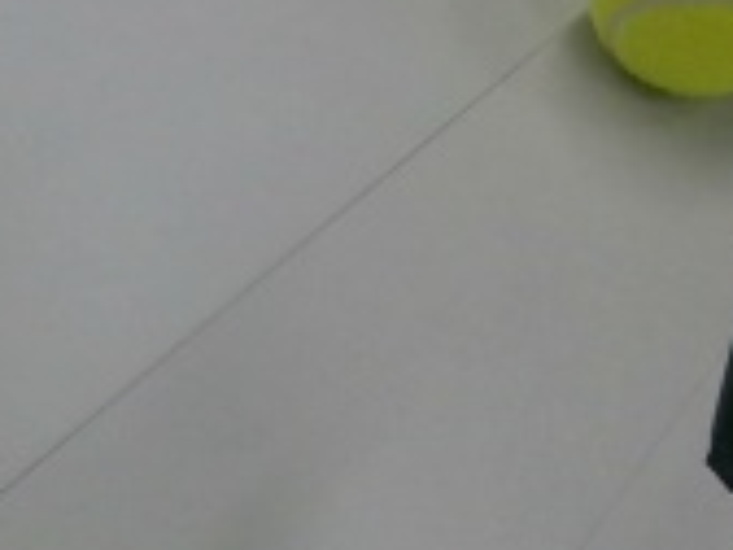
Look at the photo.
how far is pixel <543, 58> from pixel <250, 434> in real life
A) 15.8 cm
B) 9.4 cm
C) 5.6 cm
A) 15.8 cm
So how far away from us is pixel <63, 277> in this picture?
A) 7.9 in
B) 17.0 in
A) 7.9 in
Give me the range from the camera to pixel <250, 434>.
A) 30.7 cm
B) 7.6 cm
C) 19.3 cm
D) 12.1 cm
C) 19.3 cm
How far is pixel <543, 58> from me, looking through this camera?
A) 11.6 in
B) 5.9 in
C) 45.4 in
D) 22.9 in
A) 11.6 in
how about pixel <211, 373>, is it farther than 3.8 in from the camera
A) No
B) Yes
B) Yes
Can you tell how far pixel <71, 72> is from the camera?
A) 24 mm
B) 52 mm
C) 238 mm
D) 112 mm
C) 238 mm
